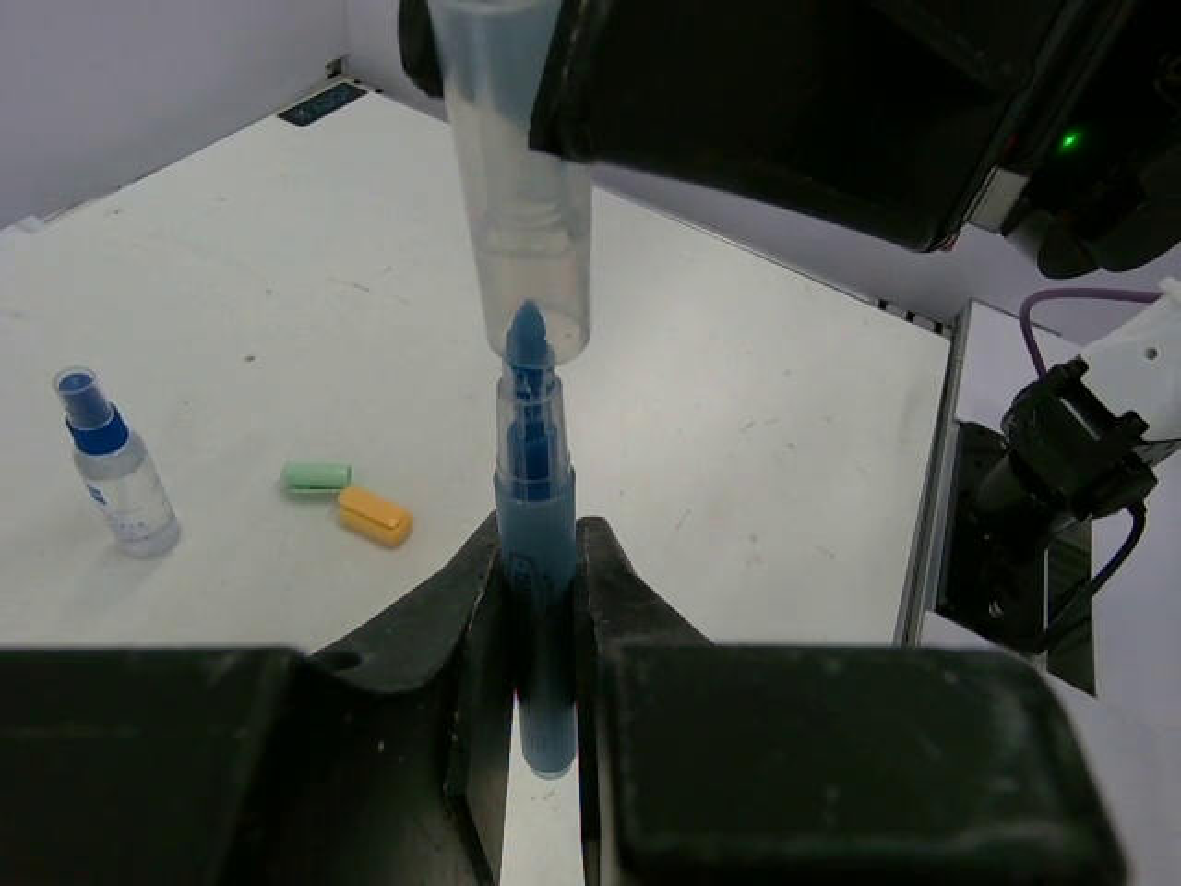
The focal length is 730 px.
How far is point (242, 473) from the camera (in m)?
0.46
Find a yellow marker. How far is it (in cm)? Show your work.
Pixel: (382, 521)
Opposite edges: (338, 499), (409, 535)
Span in pixels = sqrt((409 - 338)**2 + (535 - 499)**2) = 80 px
Physical span ~ 4.8 cm
Depth = focal length * physical span / span in pixels = 730 * 4.8 / 80 = 43.8 cm
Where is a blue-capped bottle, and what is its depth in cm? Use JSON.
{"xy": [113, 460], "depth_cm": 34.9}
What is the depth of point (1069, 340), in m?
0.71
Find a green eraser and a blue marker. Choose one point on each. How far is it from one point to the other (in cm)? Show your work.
Green eraser: pixel (309, 478), depth ~ 44.7 cm
Blue marker: pixel (536, 475), depth ~ 9.7 cm
Difference in the image plane ~ 16.1 cm
Depth difference = 44.7 - 9.7 = 35.0 cm
Total distance = sqrt(difference in the image plane**2 + depth difference**2) = sqrt(16.1**2 + 35.0**2) = 38.5 cm
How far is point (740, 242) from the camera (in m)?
0.76
